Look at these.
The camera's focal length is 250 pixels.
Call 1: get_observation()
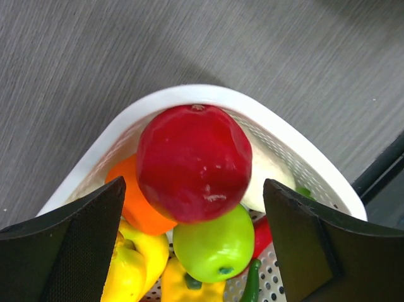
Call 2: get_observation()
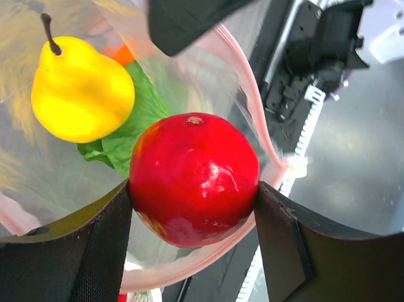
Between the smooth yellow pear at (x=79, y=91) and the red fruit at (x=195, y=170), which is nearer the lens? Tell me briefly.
Closer: the red fruit
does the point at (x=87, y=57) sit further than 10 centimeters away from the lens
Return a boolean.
true
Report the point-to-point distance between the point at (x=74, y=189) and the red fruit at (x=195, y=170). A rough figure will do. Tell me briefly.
Roughly 32 centimeters.
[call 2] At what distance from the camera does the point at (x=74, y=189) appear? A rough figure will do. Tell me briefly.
36 centimeters or so.
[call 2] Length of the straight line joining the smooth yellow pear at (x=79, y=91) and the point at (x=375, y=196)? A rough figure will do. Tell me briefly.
About 61 centimeters apart.
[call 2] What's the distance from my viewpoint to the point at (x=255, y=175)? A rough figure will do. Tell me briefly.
Approximately 13 centimeters.
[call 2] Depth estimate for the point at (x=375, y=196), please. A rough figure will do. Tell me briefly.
Estimated at 54 centimeters.
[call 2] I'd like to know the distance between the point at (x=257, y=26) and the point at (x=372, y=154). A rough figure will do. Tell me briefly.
About 36 centimeters apart.
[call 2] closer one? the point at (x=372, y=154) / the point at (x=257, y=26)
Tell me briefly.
The point at (x=257, y=26).
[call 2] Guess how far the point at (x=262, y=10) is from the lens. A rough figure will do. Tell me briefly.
Around 41 centimeters.
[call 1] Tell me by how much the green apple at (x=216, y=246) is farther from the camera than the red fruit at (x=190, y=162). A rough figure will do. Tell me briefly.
About 7 centimeters further away.
